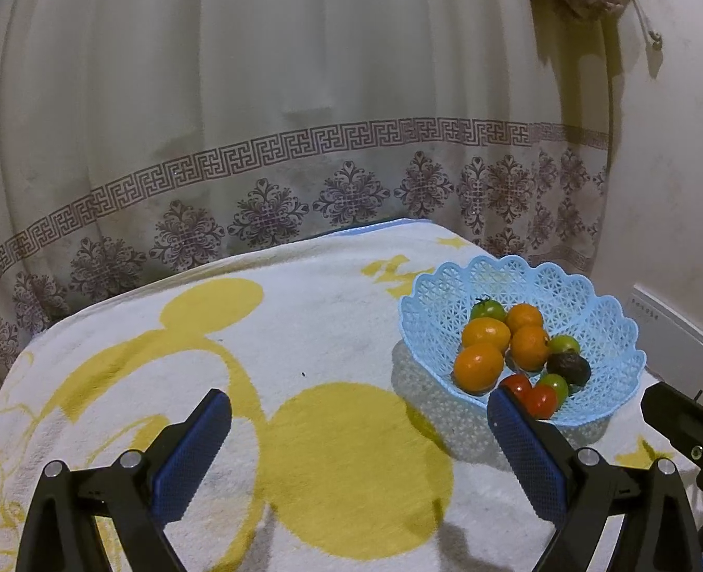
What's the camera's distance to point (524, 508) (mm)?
147
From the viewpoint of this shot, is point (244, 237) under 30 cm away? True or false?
False.
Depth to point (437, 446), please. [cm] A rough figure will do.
21
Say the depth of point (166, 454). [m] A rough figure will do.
0.07
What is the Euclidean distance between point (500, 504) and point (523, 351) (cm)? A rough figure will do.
13
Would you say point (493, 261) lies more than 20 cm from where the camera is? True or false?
True.
